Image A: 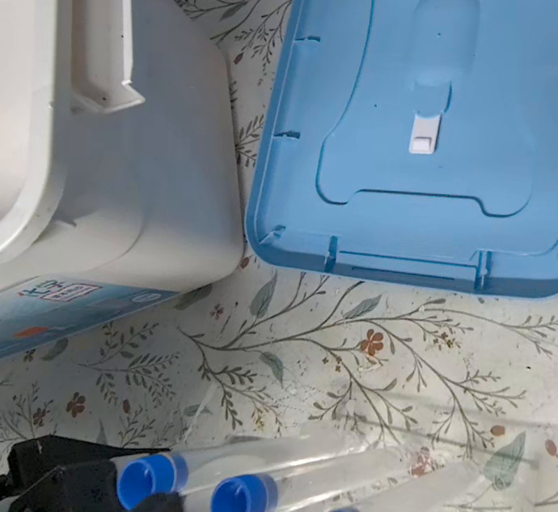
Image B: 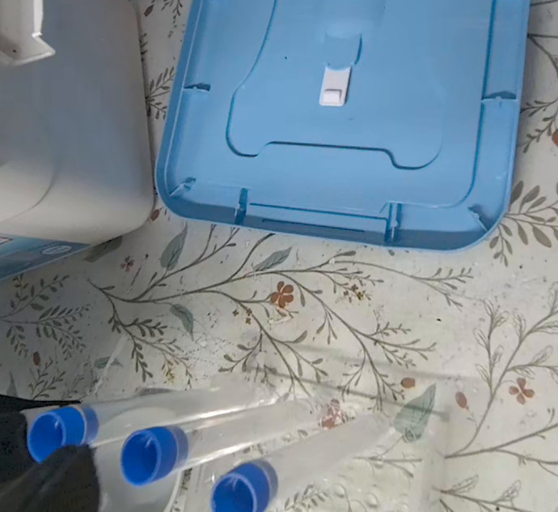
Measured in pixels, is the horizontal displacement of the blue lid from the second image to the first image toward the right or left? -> Right.
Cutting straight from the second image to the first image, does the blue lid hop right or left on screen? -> Right.
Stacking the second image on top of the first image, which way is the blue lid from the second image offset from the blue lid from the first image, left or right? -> Left.
